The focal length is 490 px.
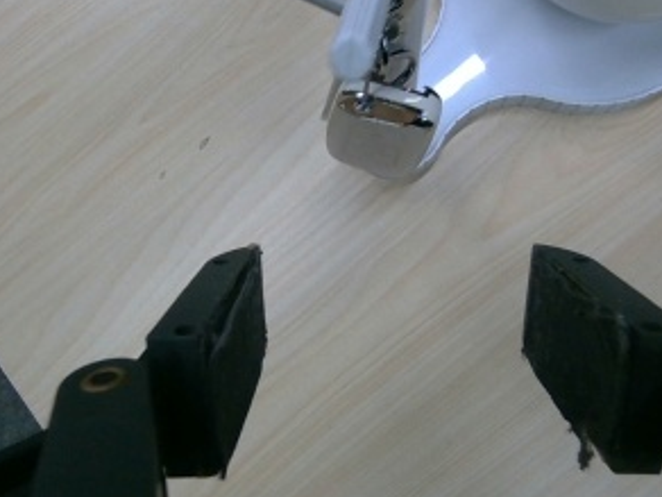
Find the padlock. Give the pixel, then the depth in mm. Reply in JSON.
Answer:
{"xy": [384, 132], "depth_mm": 197}

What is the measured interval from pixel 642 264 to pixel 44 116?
378 millimetres

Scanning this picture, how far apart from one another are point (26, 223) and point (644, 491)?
40.5cm

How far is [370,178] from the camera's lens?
0.295 m

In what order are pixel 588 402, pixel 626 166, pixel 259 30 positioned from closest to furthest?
1. pixel 588 402
2. pixel 626 166
3. pixel 259 30

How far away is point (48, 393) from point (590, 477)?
328 mm

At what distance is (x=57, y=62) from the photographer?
12.77 inches

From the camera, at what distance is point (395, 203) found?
292mm

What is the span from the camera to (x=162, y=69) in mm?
315

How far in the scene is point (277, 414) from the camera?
0.296m

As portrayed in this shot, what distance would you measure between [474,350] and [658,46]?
200 mm

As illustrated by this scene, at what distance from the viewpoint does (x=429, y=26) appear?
0.958 feet

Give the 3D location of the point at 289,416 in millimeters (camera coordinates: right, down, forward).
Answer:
(-24, 100, 295)

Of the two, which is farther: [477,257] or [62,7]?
[62,7]

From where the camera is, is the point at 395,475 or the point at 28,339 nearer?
the point at 395,475

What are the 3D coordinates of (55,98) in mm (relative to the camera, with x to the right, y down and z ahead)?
(-176, -96, 323)

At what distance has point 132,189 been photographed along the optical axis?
0.314 meters

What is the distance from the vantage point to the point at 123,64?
31.8cm
